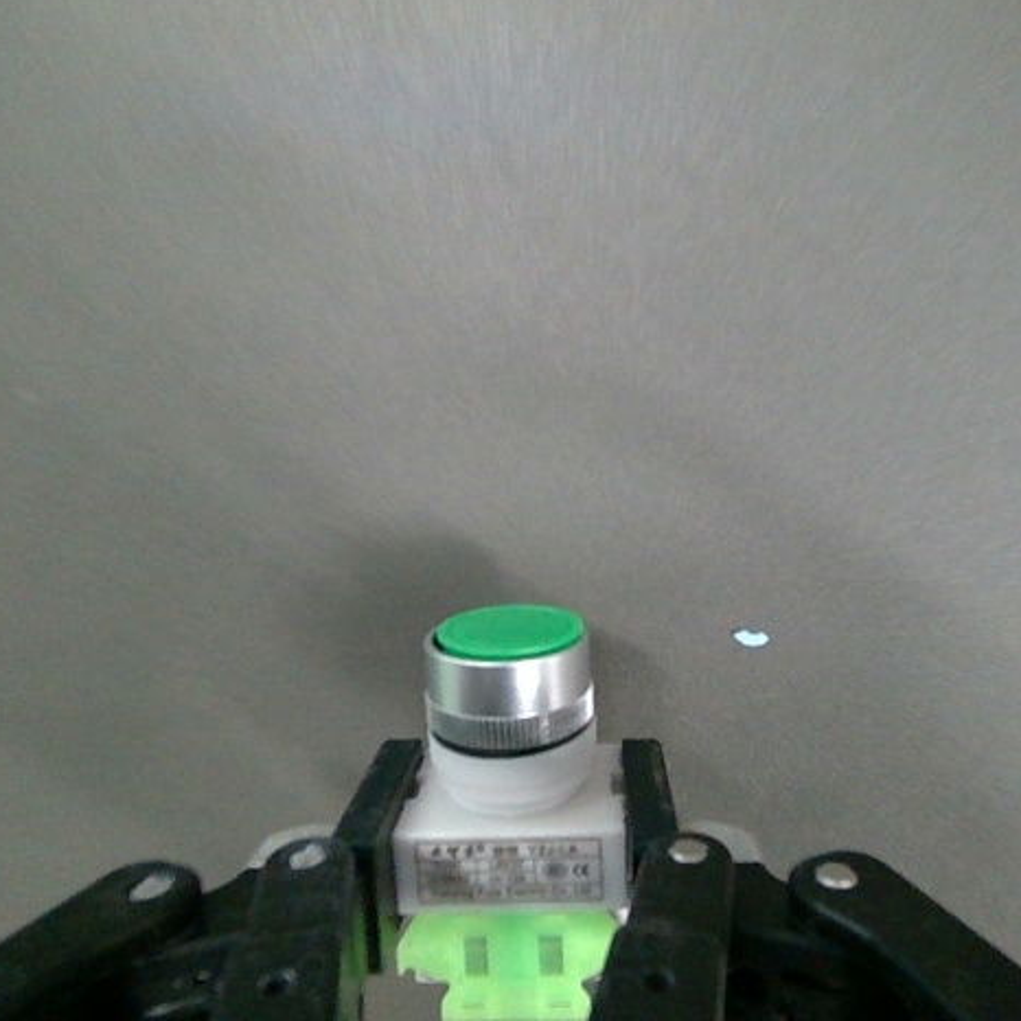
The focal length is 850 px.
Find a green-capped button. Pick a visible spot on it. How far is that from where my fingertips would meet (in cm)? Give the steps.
Where the fingertips would meet: at (523, 825), depth ≈ 16.4 cm
Green-capped button: at (498, 632), depth ≈ 14.3 cm
Ahead = object depth - fingertip depth = 14.3 - 16.4 = -2.1 cm
Right of the fingertips ≈ -0.3 cm
Down from the fingertips ≈ -4.1 cm
Total distance = sqrt(ahead^2 + right^2 + down^2) = sqrt((-2.1)^2 + (-0.3)^2 + (-4.1)^2) = 4.6 cm
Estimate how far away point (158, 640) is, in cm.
18.1
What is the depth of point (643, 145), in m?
0.158
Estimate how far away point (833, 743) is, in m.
0.176
